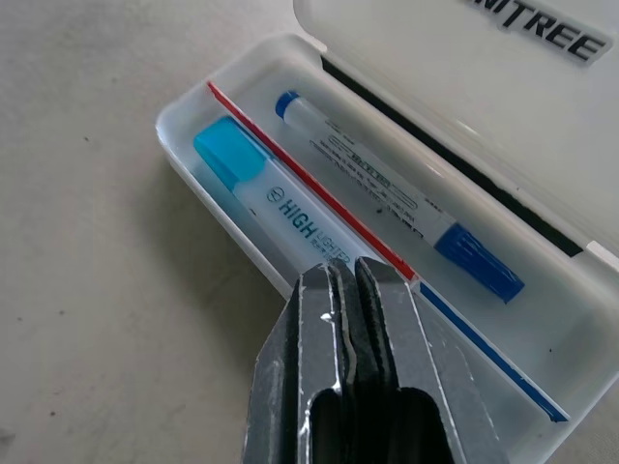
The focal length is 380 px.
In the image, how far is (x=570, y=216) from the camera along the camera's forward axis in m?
0.129

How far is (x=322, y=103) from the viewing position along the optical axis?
18.3 cm

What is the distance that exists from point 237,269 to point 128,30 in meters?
0.182

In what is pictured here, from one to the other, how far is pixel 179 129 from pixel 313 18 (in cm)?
8.1

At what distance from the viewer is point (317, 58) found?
7.57 inches

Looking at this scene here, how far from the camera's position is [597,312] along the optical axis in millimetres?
132

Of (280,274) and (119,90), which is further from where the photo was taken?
(119,90)

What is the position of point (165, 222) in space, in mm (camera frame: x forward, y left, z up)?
(174, 63, 4)

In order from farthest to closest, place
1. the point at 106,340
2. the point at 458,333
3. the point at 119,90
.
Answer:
1. the point at 119,90
2. the point at 106,340
3. the point at 458,333

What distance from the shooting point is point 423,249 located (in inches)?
5.95

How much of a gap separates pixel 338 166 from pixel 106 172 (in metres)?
0.117

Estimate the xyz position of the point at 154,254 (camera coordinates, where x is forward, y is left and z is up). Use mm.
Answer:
(167, 66, -10)

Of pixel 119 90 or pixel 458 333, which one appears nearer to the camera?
pixel 458 333

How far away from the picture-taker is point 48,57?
23.7cm

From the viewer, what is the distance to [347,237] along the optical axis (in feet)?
0.429

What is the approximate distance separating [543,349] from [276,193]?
4.40 inches

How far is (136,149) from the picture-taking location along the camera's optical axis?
0.638 ft

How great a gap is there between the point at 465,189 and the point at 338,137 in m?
0.059

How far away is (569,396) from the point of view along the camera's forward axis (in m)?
0.125

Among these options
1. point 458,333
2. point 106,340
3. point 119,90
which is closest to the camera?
point 458,333

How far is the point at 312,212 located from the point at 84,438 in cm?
11.8

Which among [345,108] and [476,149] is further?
[345,108]

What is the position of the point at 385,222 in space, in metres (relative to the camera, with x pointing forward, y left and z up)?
(0.158, -0.033, 0.004)
